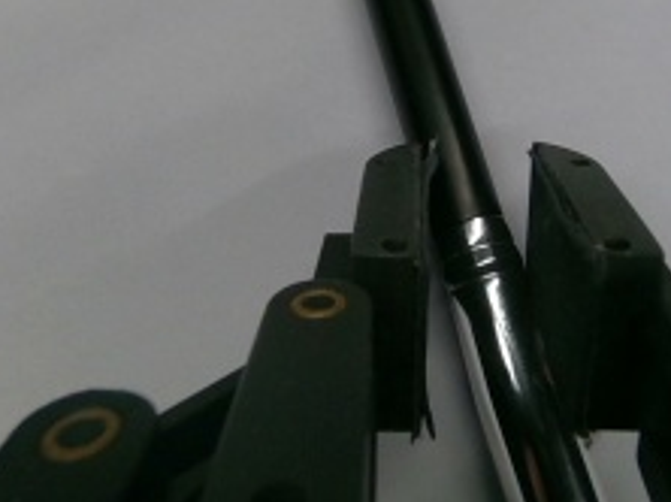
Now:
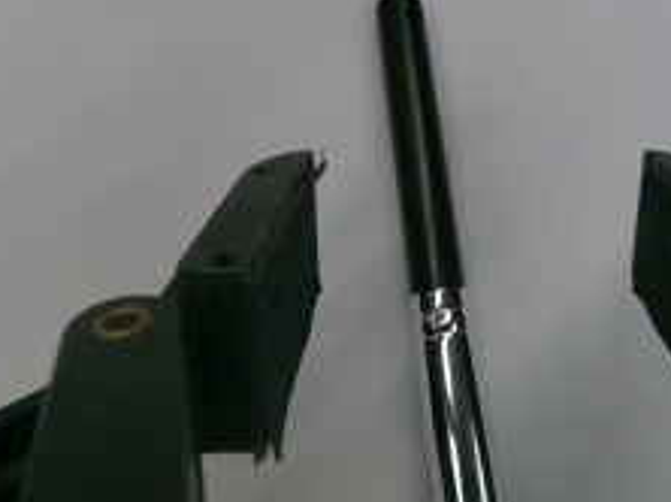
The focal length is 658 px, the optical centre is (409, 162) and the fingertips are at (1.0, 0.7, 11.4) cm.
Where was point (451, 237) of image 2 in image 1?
[477, 154]
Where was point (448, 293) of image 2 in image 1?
[489, 224]
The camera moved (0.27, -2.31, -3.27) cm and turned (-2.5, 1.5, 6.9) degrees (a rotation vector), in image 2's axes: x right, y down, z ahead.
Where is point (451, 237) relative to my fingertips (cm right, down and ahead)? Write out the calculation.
Match in image 1: (477, 154)
Lens distortion: small
With the camera's turn undone = (477, 154) rotated by (2.5, -1.5, -6.9) degrees = (457, 118)
Parallax in y = 118 - 237 = -119 px
Pixels from centre = 118 - 162 = -44 px
Depth = (focal length * move down - pixels from centre * move ahead) / parallax = (658 * (-2.31) - (-44) * (-3.27)) / (-119) = (-1519.98 - 143.88) / (-119) = -1663.86 / (-119) = 14.0 cm
Right of the camera = (x - centre x) * depth / focal length = (451 - 409) * 14.0 / 658 = 0.9 cm
Down from the camera = (y - centre y) * depth / focal length = (237 - 162) * 14.0 / 658 = 1.6 cm
From the fingertips = (right, down, depth) - fingertips = (0.9, 1.6, 14.0) - (1.0, 0.7, 11.4) = (-0.1, 0.9, 2.6) cm
Between the fingers? no
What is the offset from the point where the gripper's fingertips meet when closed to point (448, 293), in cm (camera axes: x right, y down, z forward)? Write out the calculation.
Match in image 1: (489, 224)
Lens distortion: small
With the camera's turn undone = (489, 224) rotated by (2.5, -1.5, -6.9) degrees = (477, 186)
Parallax in y = 186 - 293 = -107 px
Pixels from centre = 186 - 162 = 24 px
Depth = (focal length * move down - pixels from centre * move ahead) / parallax = (658 * (-2.31) - 24 * (-3.27)) / (-107) = (-1519.98 - (-78.48)) / (-107) = -1441.5 / (-107) = 13.5 cm
Right of the camera = (x - centre x) * depth / focal length = (448 - 409) * 13.5 / 658 = 0.8 cm
Down from the camera = (y - centre y) * depth / focal length = (293 - 162) * 13.5 / 658 = 2.7 cm
From the fingertips = (right, down, depth) - fingertips = (0.8, 2.7, 13.5) - (1.0, 0.7, 11.4) = (-0.2, 2.0, 2.1) cm
Between the fingers? no
